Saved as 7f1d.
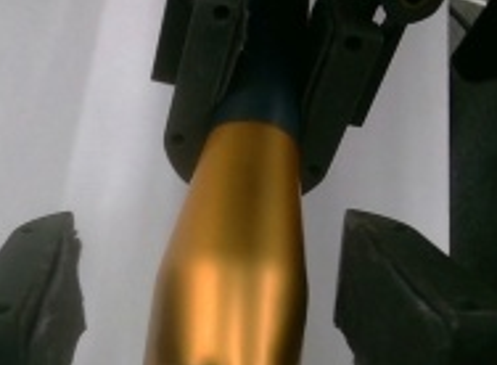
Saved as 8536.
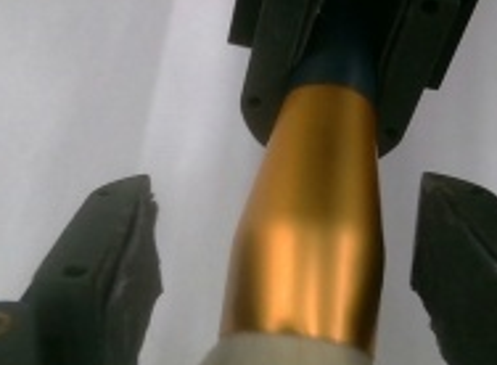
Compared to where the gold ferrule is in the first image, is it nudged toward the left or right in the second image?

right

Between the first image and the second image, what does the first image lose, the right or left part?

left

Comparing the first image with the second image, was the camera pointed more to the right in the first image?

yes

